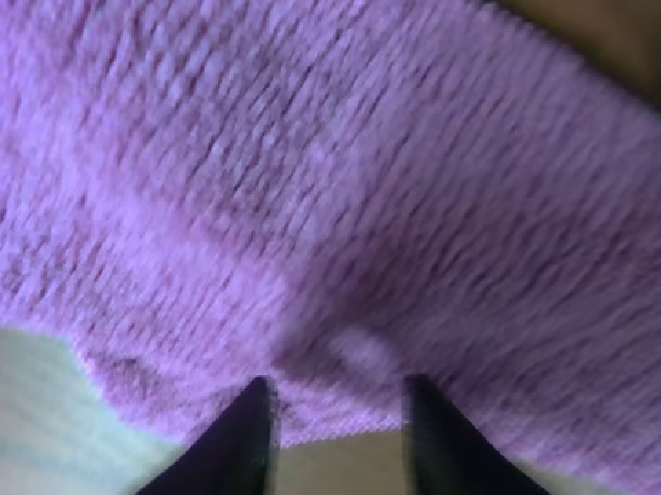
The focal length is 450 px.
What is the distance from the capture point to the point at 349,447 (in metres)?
0.14

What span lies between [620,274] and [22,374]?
17.2 centimetres

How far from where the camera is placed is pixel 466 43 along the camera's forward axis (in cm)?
8.4

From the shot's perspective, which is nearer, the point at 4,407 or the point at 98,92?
the point at 98,92

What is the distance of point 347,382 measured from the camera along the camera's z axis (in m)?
0.11

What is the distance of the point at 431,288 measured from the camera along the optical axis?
0.325 feet

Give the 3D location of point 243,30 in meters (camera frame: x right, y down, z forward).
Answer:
(-0.017, -0.043, 0.088)

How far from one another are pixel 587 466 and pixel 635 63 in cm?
9.6

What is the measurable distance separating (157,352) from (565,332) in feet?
0.32

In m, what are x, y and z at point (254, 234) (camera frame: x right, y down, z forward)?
(-0.017, -0.003, 0.099)

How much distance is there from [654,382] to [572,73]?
7.2cm

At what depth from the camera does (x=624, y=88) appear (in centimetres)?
9.0

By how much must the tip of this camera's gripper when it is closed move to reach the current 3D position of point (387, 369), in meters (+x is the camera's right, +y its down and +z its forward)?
(0.013, -0.005, 0.012)

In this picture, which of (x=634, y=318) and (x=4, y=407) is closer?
(x=634, y=318)

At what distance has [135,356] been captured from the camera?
0.383ft

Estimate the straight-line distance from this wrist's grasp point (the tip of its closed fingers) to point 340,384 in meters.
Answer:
0.01

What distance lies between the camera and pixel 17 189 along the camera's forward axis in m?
0.10

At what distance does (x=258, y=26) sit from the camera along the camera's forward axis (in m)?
0.09

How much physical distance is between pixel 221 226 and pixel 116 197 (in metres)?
0.02

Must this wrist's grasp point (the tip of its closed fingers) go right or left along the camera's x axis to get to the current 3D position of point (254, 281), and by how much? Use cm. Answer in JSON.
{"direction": "left", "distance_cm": 1.8}

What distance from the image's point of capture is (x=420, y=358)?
106 millimetres

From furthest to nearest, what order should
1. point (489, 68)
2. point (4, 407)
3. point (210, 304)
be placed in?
point (4, 407), point (210, 304), point (489, 68)

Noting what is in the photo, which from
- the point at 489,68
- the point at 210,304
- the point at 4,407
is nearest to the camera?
the point at 489,68

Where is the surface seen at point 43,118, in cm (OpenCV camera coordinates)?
(-6.1, -2.7, 9.5)

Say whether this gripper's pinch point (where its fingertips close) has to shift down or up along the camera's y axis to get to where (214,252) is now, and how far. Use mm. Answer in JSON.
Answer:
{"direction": "up", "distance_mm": 33}
